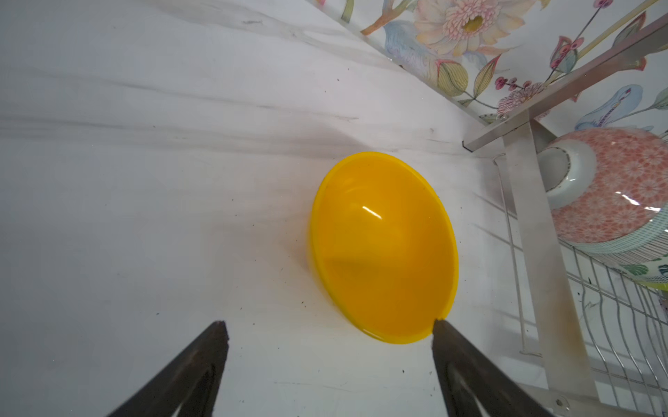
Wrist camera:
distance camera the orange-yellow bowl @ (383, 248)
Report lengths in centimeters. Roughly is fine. 20 cm.
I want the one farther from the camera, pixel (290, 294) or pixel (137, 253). Farther: pixel (290, 294)
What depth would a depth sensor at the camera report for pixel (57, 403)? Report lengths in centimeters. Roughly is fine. Approximately 11 cm.
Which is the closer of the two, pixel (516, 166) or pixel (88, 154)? Pixel (88, 154) is closer.
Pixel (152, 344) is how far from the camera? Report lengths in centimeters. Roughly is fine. 13 cm from the camera.
